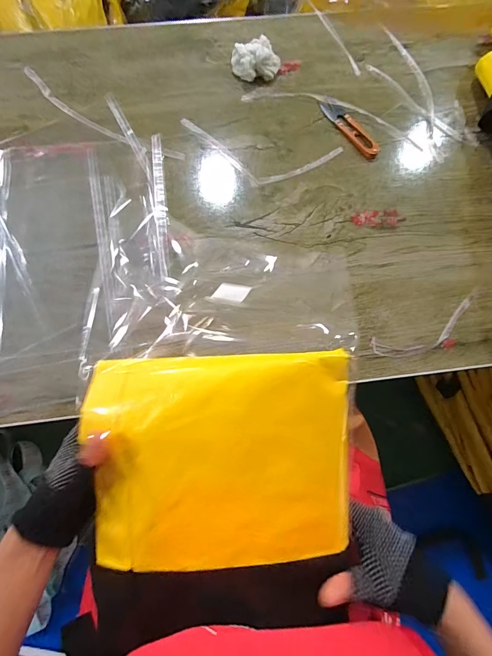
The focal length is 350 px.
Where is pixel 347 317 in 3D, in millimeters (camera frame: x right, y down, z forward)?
(128, -13, 438)

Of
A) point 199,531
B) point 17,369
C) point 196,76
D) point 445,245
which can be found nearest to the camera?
point 199,531

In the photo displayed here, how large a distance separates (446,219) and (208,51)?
439mm

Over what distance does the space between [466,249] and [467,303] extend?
7.4 centimetres

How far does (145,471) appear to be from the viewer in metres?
0.302

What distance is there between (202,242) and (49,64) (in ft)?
1.302

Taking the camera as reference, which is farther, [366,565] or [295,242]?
[295,242]

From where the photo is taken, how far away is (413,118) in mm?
515

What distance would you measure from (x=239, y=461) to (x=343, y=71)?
0.588 meters

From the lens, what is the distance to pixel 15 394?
414 mm

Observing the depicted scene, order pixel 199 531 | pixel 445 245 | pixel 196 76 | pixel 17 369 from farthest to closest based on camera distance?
pixel 196 76
pixel 445 245
pixel 17 369
pixel 199 531

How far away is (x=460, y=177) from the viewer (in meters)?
0.502

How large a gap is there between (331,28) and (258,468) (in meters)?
0.666

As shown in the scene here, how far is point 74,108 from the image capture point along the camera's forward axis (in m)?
0.512

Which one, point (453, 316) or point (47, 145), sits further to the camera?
point (47, 145)

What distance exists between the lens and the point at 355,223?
477 mm

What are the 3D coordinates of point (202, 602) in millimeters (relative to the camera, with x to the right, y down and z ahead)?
(-38, 238, 303)

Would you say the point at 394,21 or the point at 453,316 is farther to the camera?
the point at 394,21

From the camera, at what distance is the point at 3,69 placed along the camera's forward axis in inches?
20.62

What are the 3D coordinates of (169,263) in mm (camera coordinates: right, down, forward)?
(-99, -83, 449)

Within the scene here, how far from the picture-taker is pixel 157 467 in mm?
301

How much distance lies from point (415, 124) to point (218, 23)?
0.347 metres

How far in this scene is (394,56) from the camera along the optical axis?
0.551 m
